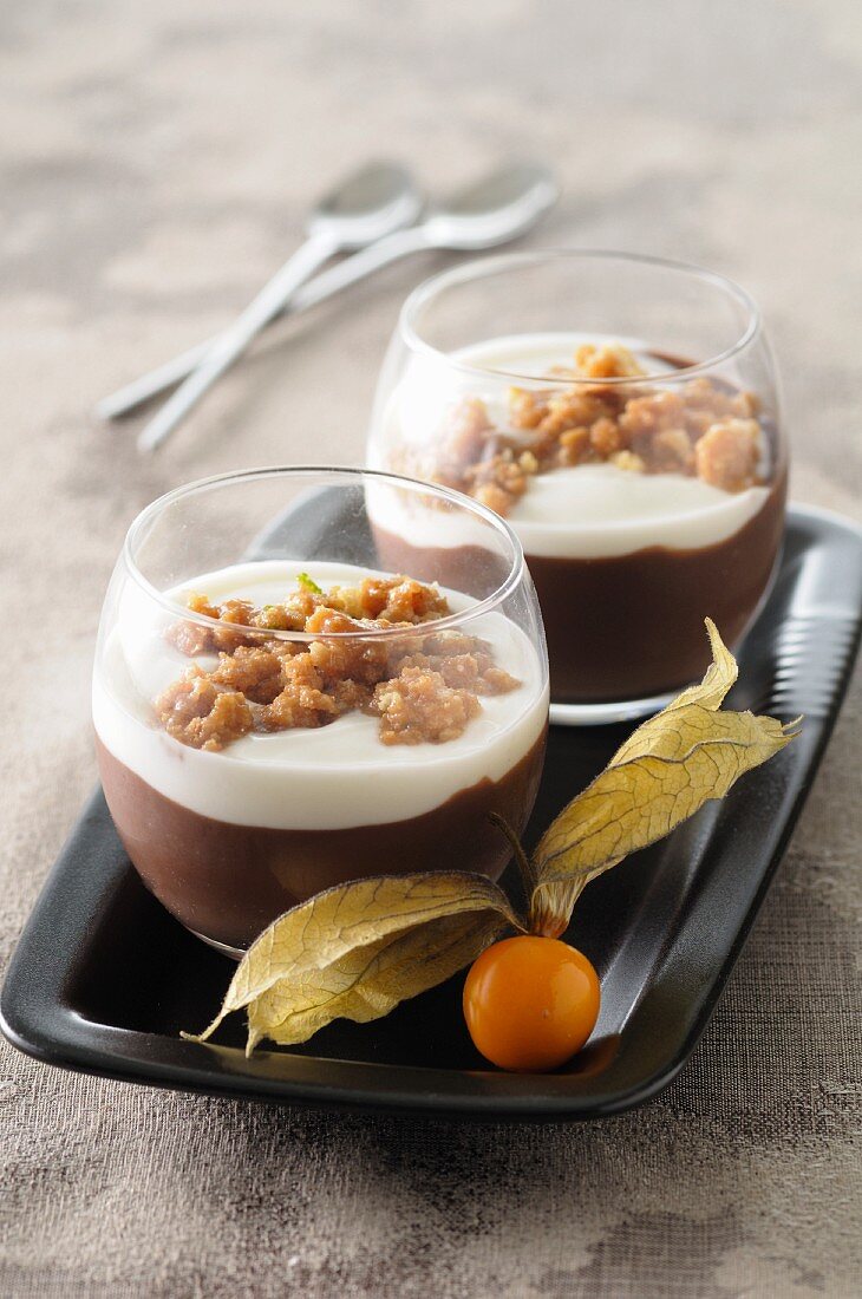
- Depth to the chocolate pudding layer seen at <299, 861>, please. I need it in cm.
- around 37.2 cm
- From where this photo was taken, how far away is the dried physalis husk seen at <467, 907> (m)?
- around 0.366 m
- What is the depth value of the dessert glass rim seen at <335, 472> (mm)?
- around 414 mm
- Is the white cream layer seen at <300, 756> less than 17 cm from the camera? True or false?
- false
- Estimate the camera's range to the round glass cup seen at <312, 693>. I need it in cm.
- around 36.2 cm
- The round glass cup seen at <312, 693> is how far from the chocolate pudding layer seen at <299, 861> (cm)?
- around 2.8 cm
